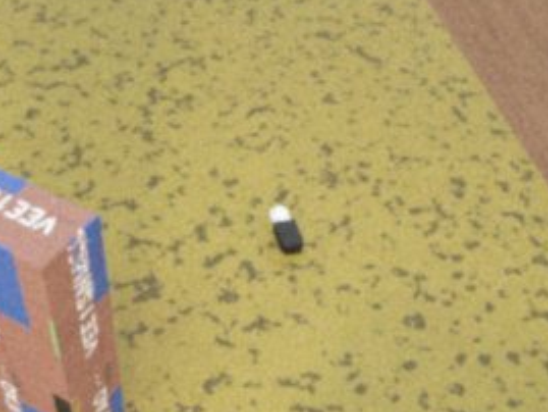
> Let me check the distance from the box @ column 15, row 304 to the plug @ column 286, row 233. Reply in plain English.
My estimate is 26.5 cm.
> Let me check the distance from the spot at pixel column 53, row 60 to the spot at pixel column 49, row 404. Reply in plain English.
My estimate is 44.6 cm.
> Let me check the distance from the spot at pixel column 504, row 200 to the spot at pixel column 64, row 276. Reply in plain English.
My estimate is 41.2 cm.
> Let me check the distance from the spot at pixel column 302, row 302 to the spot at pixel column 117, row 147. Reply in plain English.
My estimate is 22.1 cm.
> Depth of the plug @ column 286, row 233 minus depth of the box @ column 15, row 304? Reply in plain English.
Roughly 23.6 cm.
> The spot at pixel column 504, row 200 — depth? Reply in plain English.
I'd estimate 61.8 cm.
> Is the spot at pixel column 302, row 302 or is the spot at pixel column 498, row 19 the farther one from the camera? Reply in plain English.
The spot at pixel column 498, row 19 is further away.
